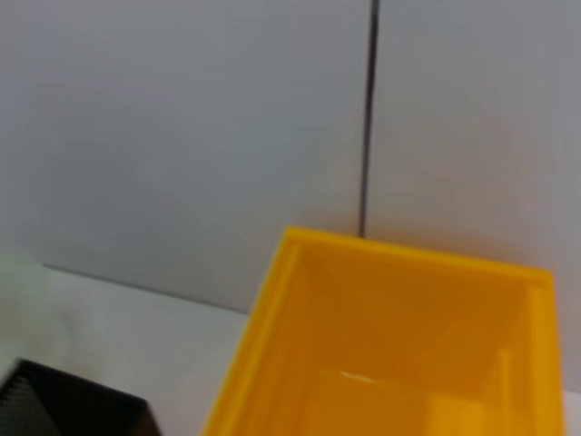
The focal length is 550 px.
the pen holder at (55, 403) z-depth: 27.5 centimeters
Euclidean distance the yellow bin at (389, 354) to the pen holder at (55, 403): 19.2 centimeters
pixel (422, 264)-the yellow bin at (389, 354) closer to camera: pixel (422, 264)
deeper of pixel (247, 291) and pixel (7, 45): pixel (247, 291)
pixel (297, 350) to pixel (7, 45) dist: 23.8 centimeters
